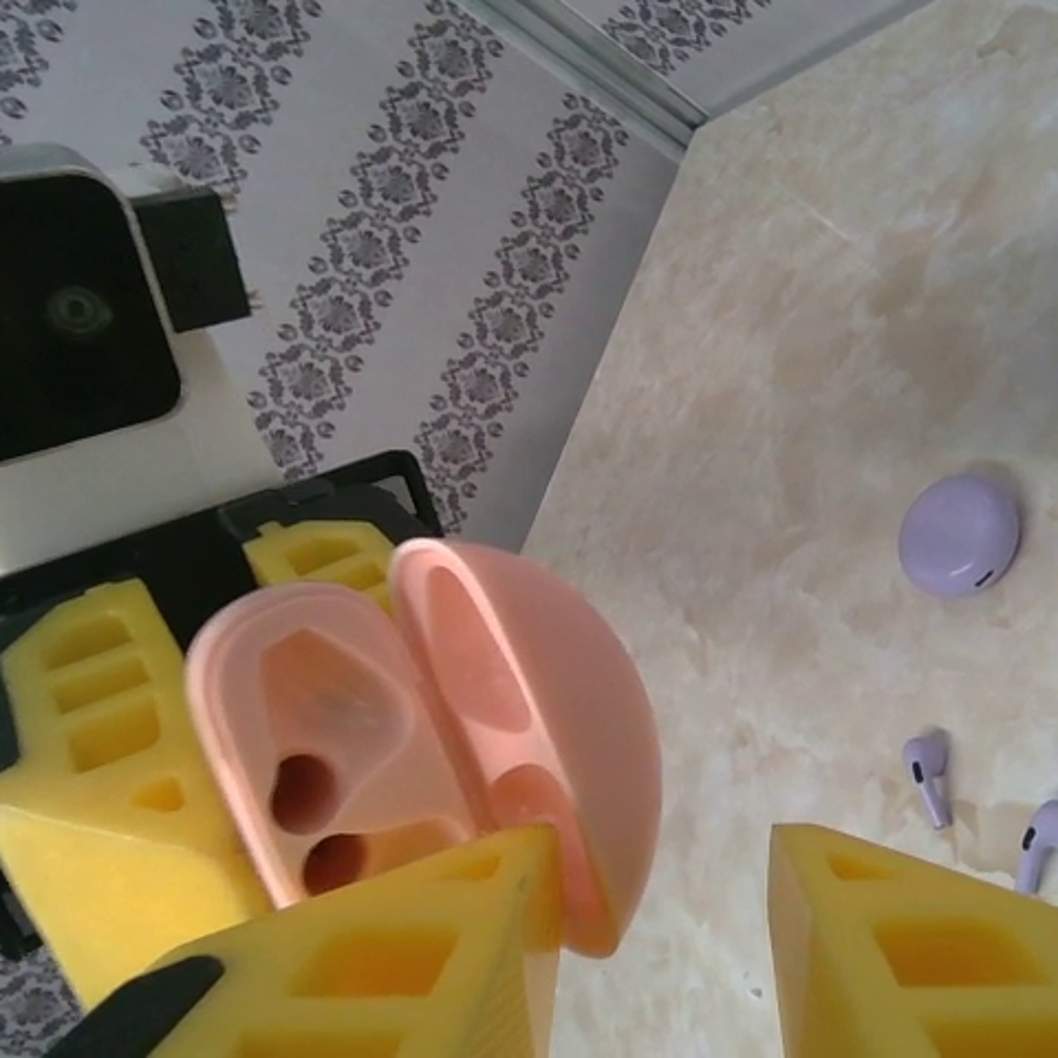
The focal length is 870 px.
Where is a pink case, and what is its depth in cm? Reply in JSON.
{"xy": [369, 739], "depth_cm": 9.3}
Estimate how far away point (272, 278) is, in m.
0.687
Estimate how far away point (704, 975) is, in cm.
37.9
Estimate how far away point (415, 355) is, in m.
0.749
